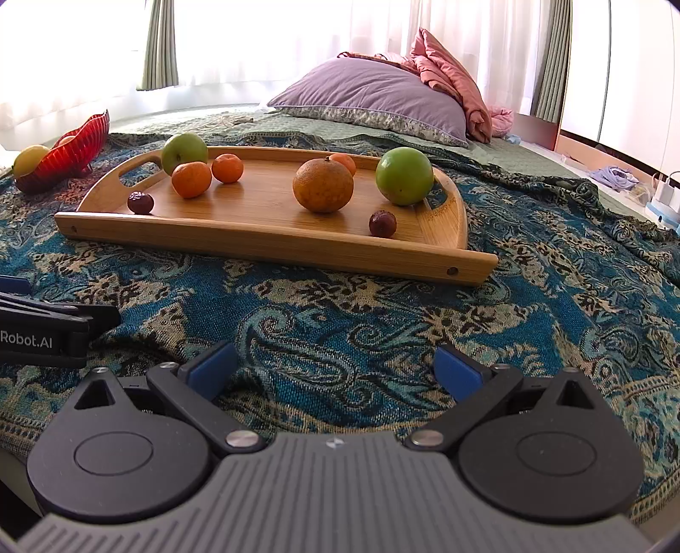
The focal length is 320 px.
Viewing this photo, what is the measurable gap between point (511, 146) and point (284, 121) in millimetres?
851

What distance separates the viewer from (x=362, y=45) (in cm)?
132.2

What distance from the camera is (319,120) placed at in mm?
943

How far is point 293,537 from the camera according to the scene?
33mm

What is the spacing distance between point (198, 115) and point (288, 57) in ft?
2.20

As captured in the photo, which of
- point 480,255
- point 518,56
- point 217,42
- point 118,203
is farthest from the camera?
point 217,42

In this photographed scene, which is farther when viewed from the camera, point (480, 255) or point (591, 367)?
point (480, 255)

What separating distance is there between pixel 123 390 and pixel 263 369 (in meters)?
0.08

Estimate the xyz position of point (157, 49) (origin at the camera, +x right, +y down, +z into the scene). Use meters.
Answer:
(-0.960, -1.182, 1.176)

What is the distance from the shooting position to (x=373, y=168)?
0.40m

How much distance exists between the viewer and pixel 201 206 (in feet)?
0.88

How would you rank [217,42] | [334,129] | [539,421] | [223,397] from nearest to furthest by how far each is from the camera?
[539,421]
[223,397]
[334,129]
[217,42]

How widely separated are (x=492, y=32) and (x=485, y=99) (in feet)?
1.33

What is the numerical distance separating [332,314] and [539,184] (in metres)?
0.45

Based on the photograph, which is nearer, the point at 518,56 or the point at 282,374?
the point at 282,374

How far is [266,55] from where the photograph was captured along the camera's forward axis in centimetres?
138.4

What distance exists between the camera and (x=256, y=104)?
58.80 inches

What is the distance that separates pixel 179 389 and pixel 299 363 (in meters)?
0.08

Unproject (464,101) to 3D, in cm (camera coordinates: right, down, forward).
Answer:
(42.1, -56.1, 87.6)

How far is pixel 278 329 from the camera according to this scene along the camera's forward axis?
0.529ft

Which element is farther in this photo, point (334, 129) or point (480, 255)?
point (334, 129)

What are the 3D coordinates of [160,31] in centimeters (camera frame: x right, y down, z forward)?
(-94.0, -128.3, 112.5)

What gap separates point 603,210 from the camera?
363 mm
